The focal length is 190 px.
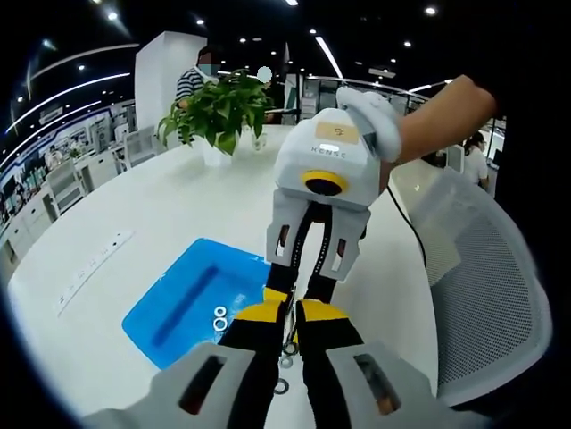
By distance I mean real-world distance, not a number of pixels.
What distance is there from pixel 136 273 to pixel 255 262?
221mm

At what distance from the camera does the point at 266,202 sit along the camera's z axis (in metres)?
0.428

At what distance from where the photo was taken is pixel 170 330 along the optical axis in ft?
0.539

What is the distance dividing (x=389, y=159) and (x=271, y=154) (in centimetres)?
70.8

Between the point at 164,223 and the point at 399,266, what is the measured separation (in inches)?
18.26

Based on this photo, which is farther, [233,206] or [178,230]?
[233,206]

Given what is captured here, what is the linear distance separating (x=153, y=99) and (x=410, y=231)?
343.9 centimetres

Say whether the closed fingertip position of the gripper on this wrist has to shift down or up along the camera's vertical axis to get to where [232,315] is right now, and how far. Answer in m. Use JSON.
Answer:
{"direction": "down", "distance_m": 0.063}

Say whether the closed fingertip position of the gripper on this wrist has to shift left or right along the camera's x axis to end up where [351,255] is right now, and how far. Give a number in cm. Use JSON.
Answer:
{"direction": "right", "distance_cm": 4.8}

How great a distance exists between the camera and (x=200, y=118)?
0.471 meters

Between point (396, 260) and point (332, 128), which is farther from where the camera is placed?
point (396, 260)

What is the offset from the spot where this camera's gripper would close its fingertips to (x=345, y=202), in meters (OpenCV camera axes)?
(0.039, -0.068, 0.024)

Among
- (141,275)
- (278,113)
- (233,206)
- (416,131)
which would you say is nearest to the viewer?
(416,131)

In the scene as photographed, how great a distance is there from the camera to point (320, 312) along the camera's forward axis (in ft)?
0.286

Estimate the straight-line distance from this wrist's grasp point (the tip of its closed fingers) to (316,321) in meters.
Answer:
0.040

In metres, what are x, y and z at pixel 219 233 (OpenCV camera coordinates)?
(-0.129, 0.034, 0.328)

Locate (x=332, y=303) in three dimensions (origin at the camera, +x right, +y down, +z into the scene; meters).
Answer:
(0.055, 0.113, 0.220)

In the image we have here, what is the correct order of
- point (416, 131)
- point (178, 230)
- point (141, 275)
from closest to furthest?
point (416, 131) → point (141, 275) → point (178, 230)

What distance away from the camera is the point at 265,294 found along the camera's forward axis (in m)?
0.149

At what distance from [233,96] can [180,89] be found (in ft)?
3.207

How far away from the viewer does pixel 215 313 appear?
19.5cm

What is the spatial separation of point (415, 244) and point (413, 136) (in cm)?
23.1

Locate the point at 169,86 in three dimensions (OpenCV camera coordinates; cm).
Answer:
(-184.7, -199.0, 195.5)

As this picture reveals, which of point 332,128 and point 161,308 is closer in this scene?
point 332,128

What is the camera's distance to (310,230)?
1.141ft

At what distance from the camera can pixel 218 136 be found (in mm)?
514

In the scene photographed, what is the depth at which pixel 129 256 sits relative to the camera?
0.837 ft
